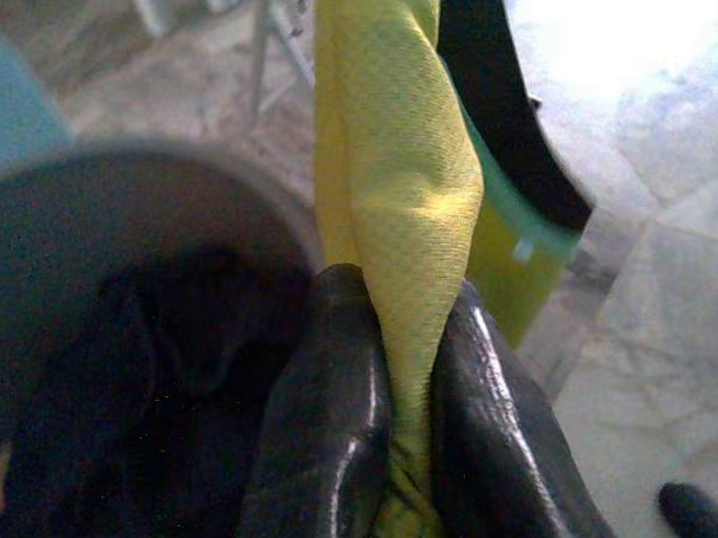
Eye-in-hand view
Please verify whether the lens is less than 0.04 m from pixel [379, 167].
no
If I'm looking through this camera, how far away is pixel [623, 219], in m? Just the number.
0.885
